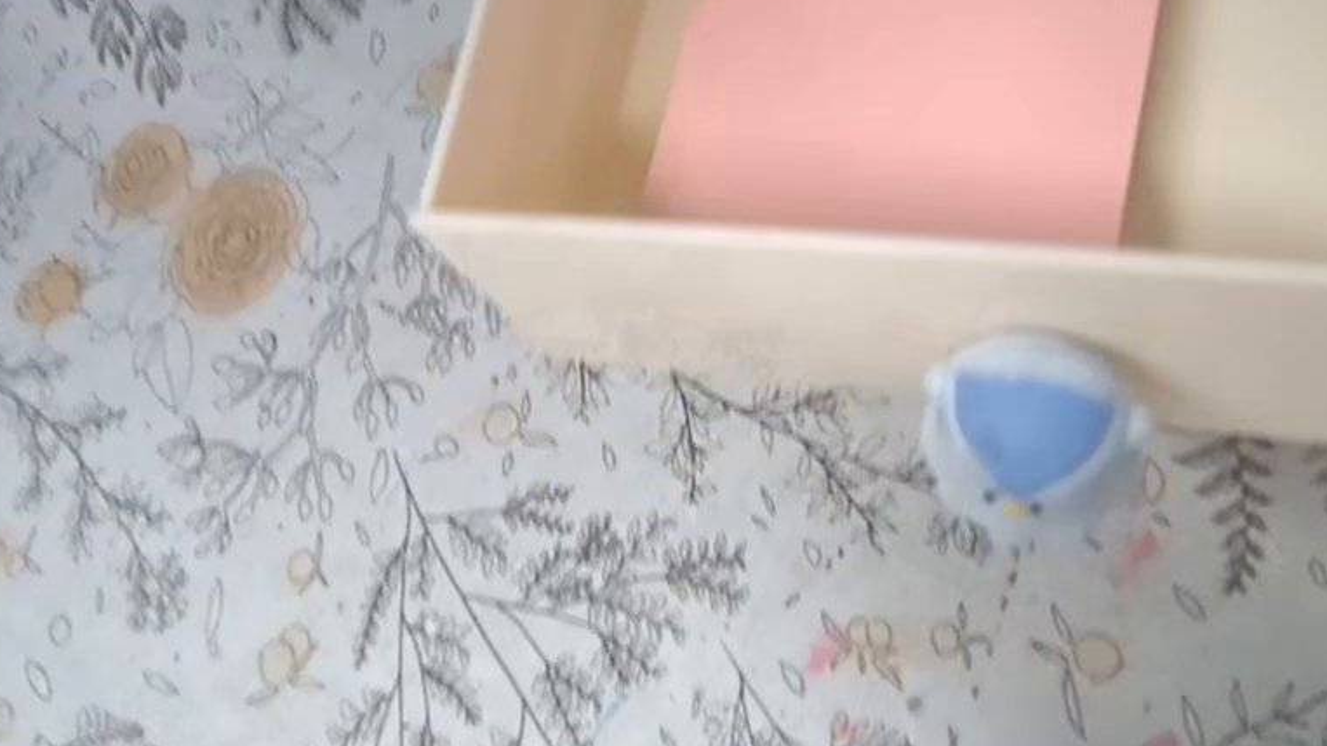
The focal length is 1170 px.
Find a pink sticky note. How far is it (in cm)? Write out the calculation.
Location: (920, 54)
Edges: (683, 40), (1151, 69)
Apparent span = √((1151 - 683)² + (69 - 40)²) = 469 px
Actual span ≈ 7.6 cm
Distance = focal length · actual span / apparent span = 1170 · 7.6 / 469 = 19.0 cm
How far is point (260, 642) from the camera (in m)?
0.265
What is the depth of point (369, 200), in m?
0.299
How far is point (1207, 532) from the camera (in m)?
0.219
